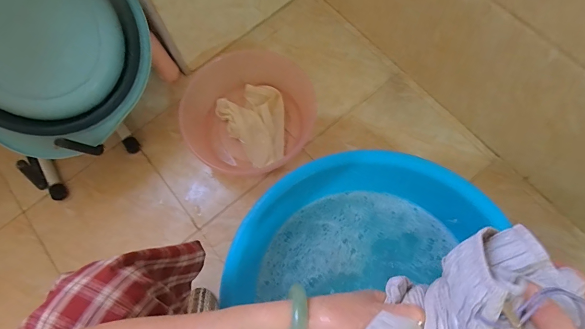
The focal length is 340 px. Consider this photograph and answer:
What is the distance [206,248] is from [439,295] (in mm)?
559

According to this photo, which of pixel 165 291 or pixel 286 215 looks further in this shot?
pixel 286 215

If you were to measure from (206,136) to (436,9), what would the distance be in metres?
0.54

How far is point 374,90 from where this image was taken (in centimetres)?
84.0

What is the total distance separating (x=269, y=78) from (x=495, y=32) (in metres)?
0.47

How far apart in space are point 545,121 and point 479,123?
14.2cm

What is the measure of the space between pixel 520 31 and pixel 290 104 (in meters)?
0.46

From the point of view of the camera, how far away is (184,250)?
431 mm

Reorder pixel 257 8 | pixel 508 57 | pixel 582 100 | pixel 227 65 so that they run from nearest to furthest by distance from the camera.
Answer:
pixel 582 100 → pixel 508 57 → pixel 227 65 → pixel 257 8

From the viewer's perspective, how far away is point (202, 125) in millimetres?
812

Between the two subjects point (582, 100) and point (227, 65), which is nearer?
point (582, 100)

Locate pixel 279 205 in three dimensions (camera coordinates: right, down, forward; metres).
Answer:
(-0.025, 0.073, 0.610)

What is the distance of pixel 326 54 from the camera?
869 mm

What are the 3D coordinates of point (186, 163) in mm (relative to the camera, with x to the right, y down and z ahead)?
(-248, -2, 787)

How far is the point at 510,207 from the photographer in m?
0.75

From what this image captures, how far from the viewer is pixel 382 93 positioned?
2.748 ft

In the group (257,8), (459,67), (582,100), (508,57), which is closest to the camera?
(582,100)

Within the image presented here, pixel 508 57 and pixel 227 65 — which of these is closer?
pixel 508 57

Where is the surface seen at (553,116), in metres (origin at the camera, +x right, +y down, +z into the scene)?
(0.448, -0.082, 0.607)

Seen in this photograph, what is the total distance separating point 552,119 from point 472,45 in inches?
7.44

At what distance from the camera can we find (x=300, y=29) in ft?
2.98

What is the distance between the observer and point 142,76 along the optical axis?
697 millimetres

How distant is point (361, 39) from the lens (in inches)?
34.74
